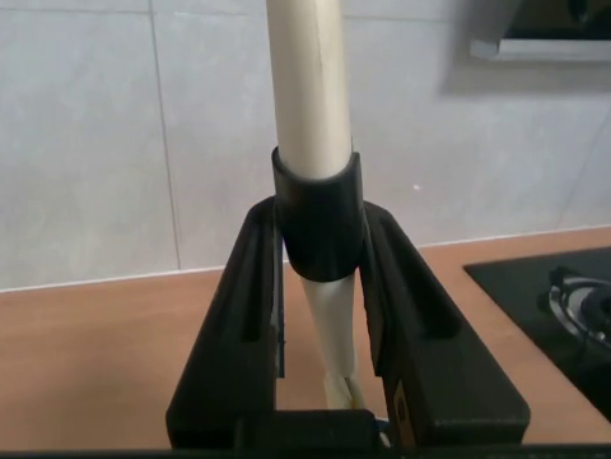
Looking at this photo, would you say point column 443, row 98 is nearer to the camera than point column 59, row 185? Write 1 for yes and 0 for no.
0
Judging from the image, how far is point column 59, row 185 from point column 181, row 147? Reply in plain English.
It comes to 6.5in.
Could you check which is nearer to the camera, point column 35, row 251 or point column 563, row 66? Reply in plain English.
Going with point column 35, row 251.
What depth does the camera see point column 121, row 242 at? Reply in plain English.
Maybe 23.7in.
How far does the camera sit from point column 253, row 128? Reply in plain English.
Somewhere near 22.6in.
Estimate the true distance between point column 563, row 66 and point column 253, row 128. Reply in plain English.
Roughly 19.9in.
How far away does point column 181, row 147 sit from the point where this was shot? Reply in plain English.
Depth: 21.9in.
